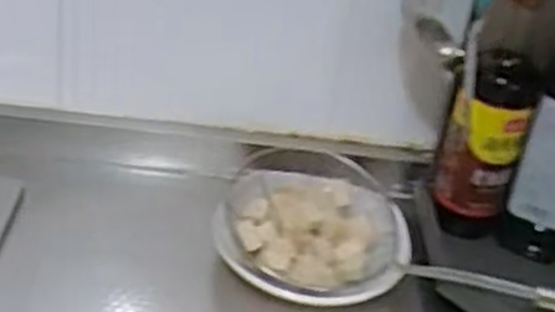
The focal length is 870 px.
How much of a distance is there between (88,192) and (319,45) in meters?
0.502

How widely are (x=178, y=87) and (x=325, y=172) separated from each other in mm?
469

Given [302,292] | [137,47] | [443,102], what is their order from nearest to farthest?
[302,292] → [443,102] → [137,47]

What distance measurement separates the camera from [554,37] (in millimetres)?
816

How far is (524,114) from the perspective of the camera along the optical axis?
85.6 cm

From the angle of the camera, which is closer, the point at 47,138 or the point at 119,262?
the point at 119,262

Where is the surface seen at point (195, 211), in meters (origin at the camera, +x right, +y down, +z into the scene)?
(-0.087, 0.059, 0.923)

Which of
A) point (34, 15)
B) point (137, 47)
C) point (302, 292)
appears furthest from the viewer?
point (137, 47)

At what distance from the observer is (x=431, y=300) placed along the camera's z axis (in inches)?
33.34

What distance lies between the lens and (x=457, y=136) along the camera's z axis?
2.911ft

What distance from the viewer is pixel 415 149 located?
3.293 ft

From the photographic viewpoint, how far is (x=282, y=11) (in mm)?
1234

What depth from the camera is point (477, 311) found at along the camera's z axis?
32.87 inches

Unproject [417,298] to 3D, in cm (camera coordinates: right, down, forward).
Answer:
(13.6, 13.8, 84.9)

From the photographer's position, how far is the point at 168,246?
0.871 m

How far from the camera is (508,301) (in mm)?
825

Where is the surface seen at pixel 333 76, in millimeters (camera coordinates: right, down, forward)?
(89, -127, 1383)

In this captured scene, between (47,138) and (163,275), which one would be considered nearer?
(163,275)

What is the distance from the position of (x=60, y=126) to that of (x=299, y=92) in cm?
51.7

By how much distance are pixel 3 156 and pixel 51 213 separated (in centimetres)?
12.1

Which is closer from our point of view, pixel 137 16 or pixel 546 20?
pixel 546 20

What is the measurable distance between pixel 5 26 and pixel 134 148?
0.262 m

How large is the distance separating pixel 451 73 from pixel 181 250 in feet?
1.047
